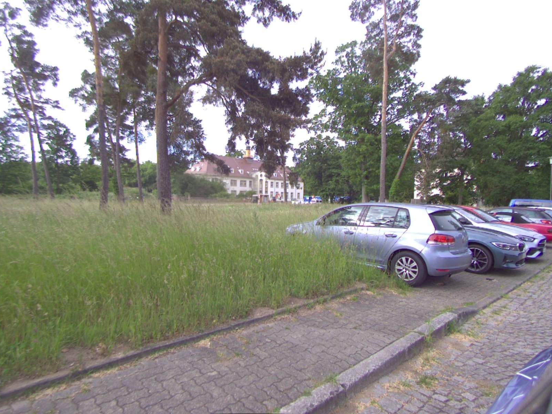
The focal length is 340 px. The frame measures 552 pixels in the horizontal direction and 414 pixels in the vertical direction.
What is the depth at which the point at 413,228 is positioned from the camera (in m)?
6.46

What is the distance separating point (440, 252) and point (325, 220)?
204cm

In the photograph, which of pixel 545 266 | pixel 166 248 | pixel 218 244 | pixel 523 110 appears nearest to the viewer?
pixel 166 248

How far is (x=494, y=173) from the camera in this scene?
63.0m

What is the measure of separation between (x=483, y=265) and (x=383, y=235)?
2873 mm

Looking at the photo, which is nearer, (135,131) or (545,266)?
(545,266)

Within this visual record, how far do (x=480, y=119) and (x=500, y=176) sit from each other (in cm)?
986

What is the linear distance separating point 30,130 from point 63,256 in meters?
47.4

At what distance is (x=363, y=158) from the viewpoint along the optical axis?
54439 millimetres

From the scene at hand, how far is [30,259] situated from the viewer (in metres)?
3.28

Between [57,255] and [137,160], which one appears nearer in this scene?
[57,255]

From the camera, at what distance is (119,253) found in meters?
4.10

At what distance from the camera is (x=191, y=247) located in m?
4.81

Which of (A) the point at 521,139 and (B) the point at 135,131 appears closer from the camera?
(B) the point at 135,131

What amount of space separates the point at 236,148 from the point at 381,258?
369 inches

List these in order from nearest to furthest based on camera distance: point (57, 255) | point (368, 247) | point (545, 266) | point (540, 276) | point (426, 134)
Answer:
point (57, 255) < point (368, 247) < point (540, 276) < point (545, 266) < point (426, 134)

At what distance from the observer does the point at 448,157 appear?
5176 centimetres

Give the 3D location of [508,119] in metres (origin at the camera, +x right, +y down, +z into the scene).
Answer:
(41.57, -15.09, 64.51)

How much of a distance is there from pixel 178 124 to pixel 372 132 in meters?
54.0

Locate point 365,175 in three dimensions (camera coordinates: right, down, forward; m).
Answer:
(14.39, -4.91, 56.65)

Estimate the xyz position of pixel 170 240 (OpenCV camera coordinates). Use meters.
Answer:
(-1.40, 0.42, 4.43)

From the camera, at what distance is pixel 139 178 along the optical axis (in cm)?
4489

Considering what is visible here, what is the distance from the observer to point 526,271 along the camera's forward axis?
8232 mm
